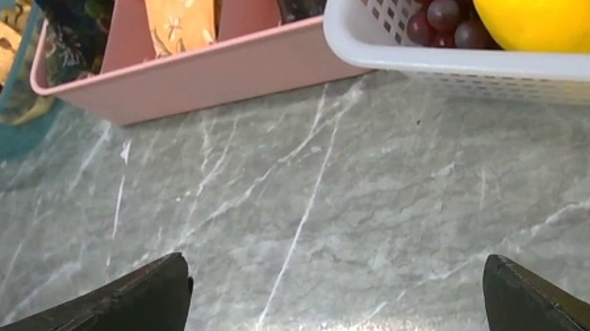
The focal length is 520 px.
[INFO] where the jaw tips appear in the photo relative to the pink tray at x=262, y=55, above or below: below
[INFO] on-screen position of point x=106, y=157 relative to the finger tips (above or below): above
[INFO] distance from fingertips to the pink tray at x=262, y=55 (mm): 266
